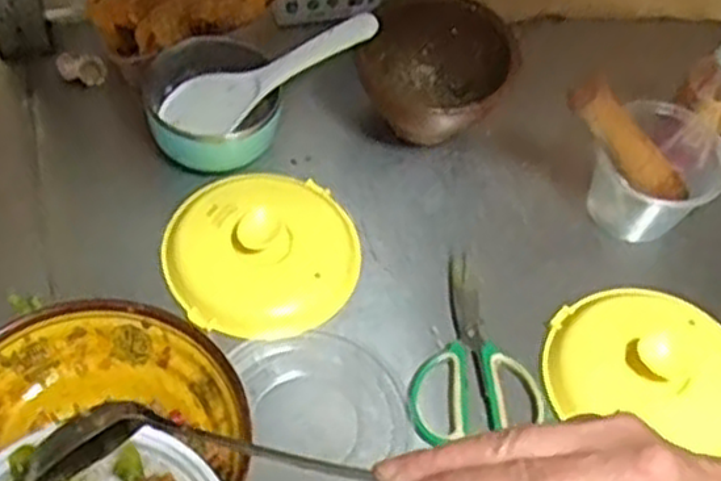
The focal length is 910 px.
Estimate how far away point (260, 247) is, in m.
0.771
